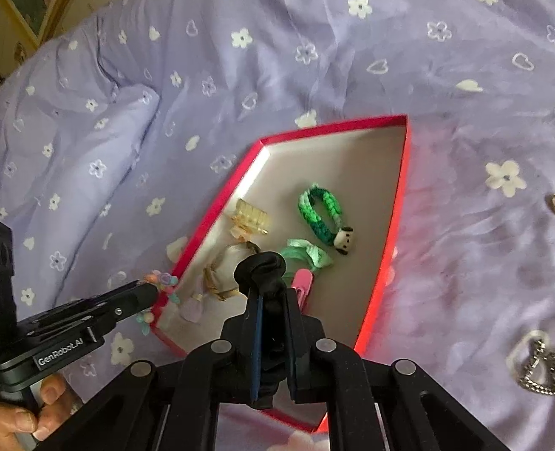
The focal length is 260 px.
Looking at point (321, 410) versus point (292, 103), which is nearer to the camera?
point (321, 410)

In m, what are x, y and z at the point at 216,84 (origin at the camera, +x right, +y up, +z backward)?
(-0.131, 0.306, -0.500)

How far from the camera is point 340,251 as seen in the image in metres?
0.20

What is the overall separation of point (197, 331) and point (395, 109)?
32.7cm

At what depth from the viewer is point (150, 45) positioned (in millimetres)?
499

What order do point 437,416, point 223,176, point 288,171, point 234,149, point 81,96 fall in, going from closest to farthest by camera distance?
point 437,416 < point 288,171 < point 223,176 < point 234,149 < point 81,96

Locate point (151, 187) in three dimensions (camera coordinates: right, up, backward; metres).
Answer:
(-0.249, 0.075, -0.472)

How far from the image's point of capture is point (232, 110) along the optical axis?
470 millimetres

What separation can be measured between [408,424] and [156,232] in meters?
0.39

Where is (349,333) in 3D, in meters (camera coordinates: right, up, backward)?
(0.049, -0.073, -0.163)

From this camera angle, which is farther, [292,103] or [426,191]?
[292,103]

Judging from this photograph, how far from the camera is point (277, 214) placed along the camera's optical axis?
10.90 inches

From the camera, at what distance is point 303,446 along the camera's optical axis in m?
0.12

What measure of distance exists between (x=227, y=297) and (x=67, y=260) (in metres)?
0.49

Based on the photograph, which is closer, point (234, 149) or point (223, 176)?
point (223, 176)

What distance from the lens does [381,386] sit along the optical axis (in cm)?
6.3

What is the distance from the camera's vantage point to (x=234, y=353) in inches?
2.92

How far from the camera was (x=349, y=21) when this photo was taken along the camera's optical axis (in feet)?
1.10

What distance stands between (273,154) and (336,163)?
108 millimetres

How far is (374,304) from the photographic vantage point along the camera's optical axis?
142 mm

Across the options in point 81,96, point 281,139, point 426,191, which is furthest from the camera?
point 81,96

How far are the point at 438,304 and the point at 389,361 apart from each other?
0.160 feet

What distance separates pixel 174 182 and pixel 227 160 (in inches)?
4.47
